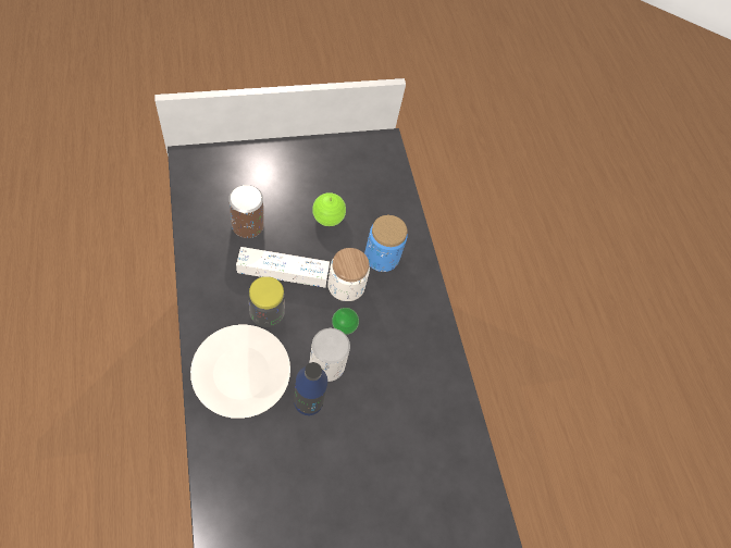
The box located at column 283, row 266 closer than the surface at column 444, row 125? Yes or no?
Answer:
Yes
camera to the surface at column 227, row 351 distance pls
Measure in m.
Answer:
1.27 m
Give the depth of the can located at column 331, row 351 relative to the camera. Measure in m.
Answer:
1.18 m
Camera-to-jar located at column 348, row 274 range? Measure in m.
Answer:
1.28 m
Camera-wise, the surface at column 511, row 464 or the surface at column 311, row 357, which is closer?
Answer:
The surface at column 311, row 357
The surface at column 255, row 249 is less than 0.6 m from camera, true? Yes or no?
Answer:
No
